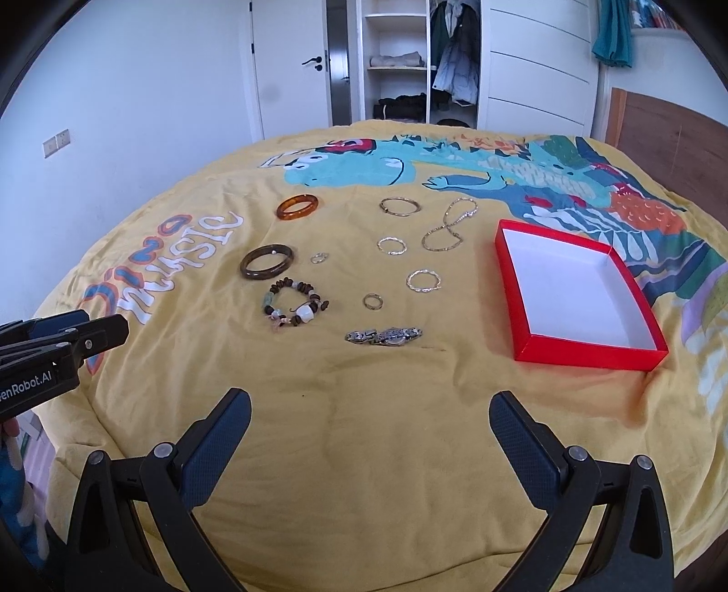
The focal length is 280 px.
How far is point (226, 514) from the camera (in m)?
0.142
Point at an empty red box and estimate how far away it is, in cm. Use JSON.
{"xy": [574, 295], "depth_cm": 29.1}
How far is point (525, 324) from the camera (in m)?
0.221
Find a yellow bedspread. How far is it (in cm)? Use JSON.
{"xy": [364, 410], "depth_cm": 20.7}
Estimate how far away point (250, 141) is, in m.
2.013
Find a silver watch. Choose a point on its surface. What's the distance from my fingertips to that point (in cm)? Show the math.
Where the fingertips would meet: at (372, 388), depth ~ 12.9 cm
Silver watch: at (383, 336), depth ~ 25.9 cm
Ahead = object depth - fingertip depth = 25.9 - 12.9 = 13.0 cm
Right of the fingertips ~ 1.2 cm
Down from the fingertips ~ -1.3 cm
Straight-line distance = sqrt(ahead**2 + right**2 + down**2) = sqrt(13.0**2 + 1.2**2 + (-1.3)**2) = 13.1 cm
